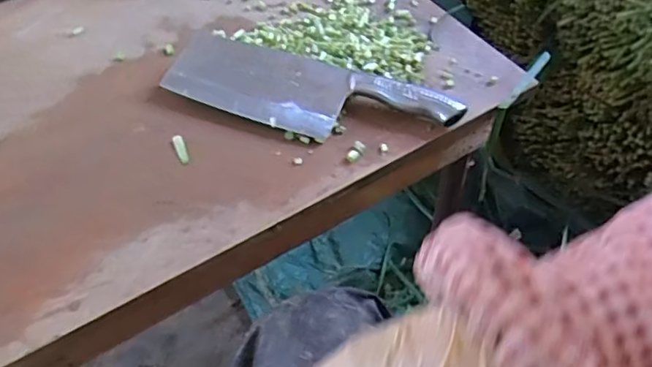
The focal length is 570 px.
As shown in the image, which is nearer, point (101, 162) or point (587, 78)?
point (101, 162)

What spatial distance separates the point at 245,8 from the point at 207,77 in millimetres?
140

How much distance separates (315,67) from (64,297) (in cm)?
31.1

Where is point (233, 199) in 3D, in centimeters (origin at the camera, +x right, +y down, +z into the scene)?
(-8.2, 1.4, 50.8)

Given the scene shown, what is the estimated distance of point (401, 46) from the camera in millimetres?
613

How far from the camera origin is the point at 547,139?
87.3cm

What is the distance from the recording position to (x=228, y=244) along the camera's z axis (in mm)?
475

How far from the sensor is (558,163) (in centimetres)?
85.5

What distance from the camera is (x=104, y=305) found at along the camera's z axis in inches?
17.49

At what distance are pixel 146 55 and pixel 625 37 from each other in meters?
0.602

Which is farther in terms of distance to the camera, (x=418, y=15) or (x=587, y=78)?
(x=587, y=78)

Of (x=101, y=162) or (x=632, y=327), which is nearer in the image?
(x=632, y=327)

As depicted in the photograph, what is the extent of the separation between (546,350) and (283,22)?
0.521 metres

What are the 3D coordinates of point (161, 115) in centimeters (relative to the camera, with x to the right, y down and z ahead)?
(-16.2, -6.7, 56.2)

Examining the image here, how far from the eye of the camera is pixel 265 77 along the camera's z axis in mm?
567

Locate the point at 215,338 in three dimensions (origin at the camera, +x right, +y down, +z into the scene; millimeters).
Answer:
(-162, 229, 842)

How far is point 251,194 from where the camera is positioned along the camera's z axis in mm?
509

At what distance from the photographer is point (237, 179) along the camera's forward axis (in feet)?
1.708

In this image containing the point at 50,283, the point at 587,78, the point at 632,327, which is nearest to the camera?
the point at 632,327

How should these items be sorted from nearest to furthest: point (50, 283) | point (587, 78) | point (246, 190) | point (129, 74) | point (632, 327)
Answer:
point (632, 327) → point (50, 283) → point (246, 190) → point (129, 74) → point (587, 78)

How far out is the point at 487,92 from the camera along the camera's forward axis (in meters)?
0.576

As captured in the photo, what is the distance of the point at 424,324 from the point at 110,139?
404 millimetres

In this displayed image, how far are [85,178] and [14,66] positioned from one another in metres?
0.183
